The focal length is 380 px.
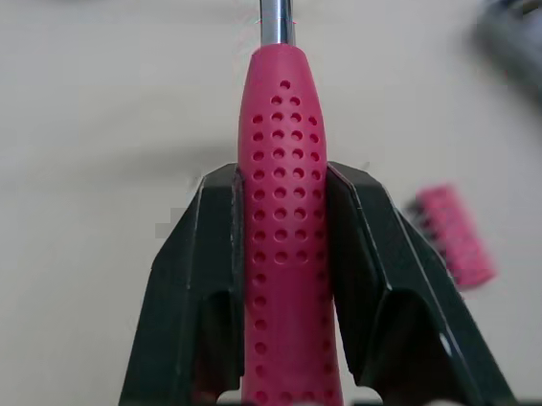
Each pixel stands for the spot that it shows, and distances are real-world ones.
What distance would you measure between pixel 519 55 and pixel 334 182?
0.673 ft

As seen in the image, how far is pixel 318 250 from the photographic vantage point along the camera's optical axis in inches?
3.12

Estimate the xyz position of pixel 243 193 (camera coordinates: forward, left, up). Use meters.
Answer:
(0.083, 0.006, 0.002)

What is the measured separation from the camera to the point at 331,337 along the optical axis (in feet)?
0.26

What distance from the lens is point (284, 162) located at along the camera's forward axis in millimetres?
83

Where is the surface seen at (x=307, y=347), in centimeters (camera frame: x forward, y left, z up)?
(7.6, -0.7, -2.9)

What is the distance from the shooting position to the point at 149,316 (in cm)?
5.6

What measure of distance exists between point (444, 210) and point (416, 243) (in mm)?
128

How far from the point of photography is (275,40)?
0.321 ft

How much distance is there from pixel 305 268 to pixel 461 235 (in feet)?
0.39

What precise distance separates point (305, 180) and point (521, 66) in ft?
0.67

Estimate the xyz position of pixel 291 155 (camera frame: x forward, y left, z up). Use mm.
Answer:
(84, -5, 11)

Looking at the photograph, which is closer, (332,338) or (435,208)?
(332,338)

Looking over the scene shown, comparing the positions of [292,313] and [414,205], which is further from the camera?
[414,205]

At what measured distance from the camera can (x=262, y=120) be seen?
0.09 metres

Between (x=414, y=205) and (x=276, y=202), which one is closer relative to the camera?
(x=276, y=202)

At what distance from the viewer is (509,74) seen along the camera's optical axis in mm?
215

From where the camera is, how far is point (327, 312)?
0.08 metres

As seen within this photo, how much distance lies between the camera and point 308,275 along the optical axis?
0.08 meters
